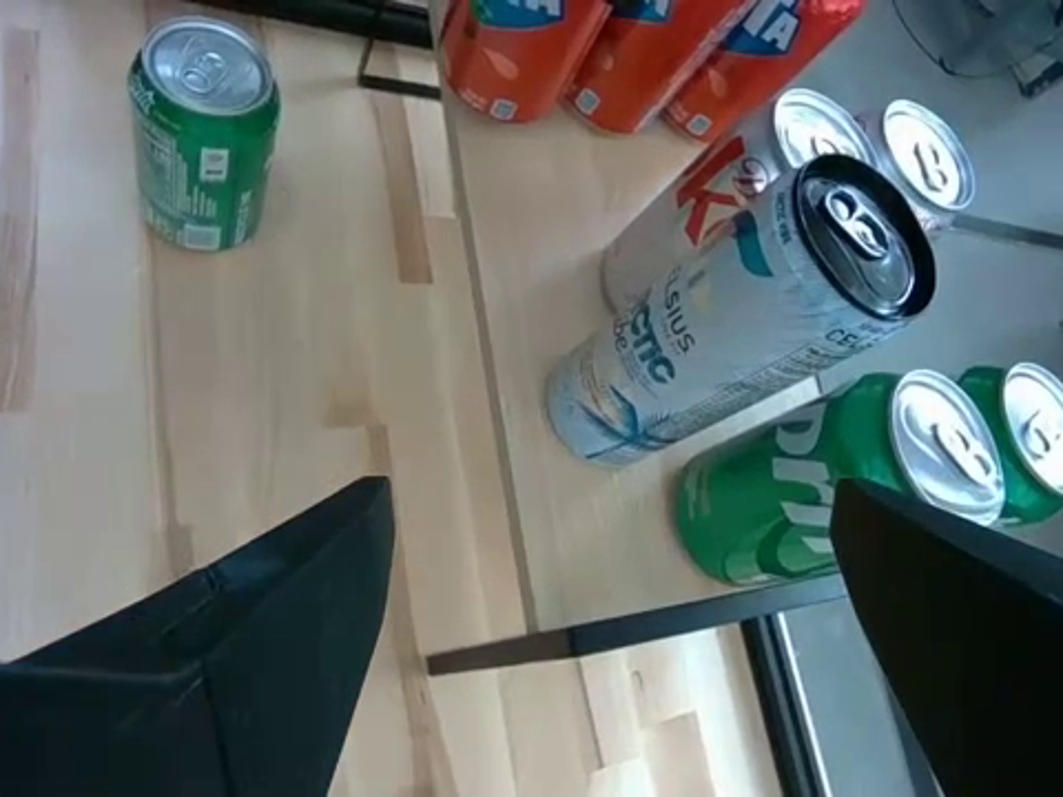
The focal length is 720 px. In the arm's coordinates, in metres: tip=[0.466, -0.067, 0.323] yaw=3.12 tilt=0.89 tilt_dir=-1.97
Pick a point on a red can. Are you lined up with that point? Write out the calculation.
Red can: at (758, 69)
Where the gripper would land if lowered straight down: (332, 667)
Gap right in the image ≈ 0.143 m
Gap up in the image ≈ 0.278 m
Image right, in the arm's axes = (cos(yaw), sin(yaw)) = (cos(3.12), sin(3.12)) = (-1.000, 0.022)
Image up, in the arm's axes = (-sin(yaw), cos(yaw)) = (-0.022, -1.000)
Move = gap right * image right + gap up * image up = 0.143 * (-1.000, 0.022) + 0.278 * (-0.022, -1.000) = (-0.149, -0.275) m
New position = tip + move = (0.466, -0.067) + (-0.149, -0.275) = (0.317, -0.342) m
Length of the move = sqrt((-0.149)^2 + (-0.275)^2) = 0.313 m
Lined up (within 0.02 m)? 0.313 >= 0.02, so no
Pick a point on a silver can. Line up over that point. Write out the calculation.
Silver can: at (802, 129)
Where the gripper would land if lowered straight down: (332, 667)
Gap right in the image ≈ 0.109 m
Gap up in the image ≈ 0.174 m
Image right, in the arm's axes = (cos(yaw), sin(yaw)) = (cos(3.12), sin(3.12)) = (-1.000, 0.022)
Image up, in the arm's axes = (-sin(yaw), cos(yaw)) = (-0.022, -1.000)
Move = gap right * image right + gap up * image up = 0.109 * (-1.000, 0.022) + 0.174 * (-0.022, -1.000) = (-0.113, -0.172) m
New position = tip + move = (0.466, -0.067) + (-0.113, -0.172) = (0.353, -0.239) m
Length of the move = sqrt((-0.113)^2 + (-0.172)^2) = 0.206 m
Lined up already (within 0.02 m)? 0.206 >= 0.02, so no
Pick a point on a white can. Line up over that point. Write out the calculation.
White can: at (920, 153)
Where the gripper would land if lowered straight down: (332, 667)
Gap right in the image ≈ 0.176 m
Gap up in the image ≈ 0.191 m
Image right, in the arm's axes = (cos(yaw), sin(yaw)) = (cos(3.12), sin(3.12)) = (-1.000, 0.022)
Image up, in the arm's axes = (-sin(yaw), cos(yaw)) = (-0.022, -1.000)
Move = gap right * image right + gap up * image up = 0.176 * (-1.000, 0.022) + 0.191 * (-0.022, -1.000) = (-0.180, -0.187) m
New position = tip + move = (0.466, -0.067) + (-0.180, -0.187) = (0.286, -0.254) m
Length of the move = sqrt((-0.180)^2 + (-0.187)^2) = 0.260 m
Lined up already (within 0.02 m)? 0.260 >= 0.02, so no
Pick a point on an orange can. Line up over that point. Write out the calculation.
Orange can: at (512, 40)
Where the gripper would land if lowered straight down: (332, 667)
Gap right in the image ≈ 0.013 m
Gap up in the image ≈ 0.238 m
Image right, in the arm's axes = (cos(yaw), sin(yaw)) = (cos(3.12), sin(3.12)) = (-1.000, 0.022)
Image up, in the arm's axes = (-sin(yaw), cos(yaw)) = (-0.022, -1.000)
Move = gap right * image right + gap up * image up = 0.013 * (-1.000, 0.022) + 0.238 * (-0.022, -1.000) = (-0.018, -0.238) m
New position = tip + move = (0.466, -0.067) + (-0.018, -0.238) = (0.448, -0.305) m
Length of the move = sqrt((-0.018)^2 + (-0.238)^2) = 0.239 m
Lined up already (within 0.02 m)? 0.239 >= 0.02, so no
